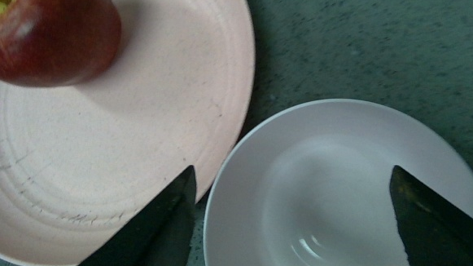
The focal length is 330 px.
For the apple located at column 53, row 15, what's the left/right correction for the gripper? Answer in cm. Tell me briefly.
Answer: Just about 11.2 cm left.
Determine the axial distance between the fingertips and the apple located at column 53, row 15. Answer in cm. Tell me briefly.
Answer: About 8.4 cm.
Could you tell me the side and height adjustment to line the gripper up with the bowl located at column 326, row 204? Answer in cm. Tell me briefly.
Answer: 2.8 cm right and 6.8 cm down, then it's aligned.
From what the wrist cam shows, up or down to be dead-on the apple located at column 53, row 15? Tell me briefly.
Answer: Up, in the image.
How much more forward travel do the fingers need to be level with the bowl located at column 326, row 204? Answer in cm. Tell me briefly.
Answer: Around 5.0 cm forward.
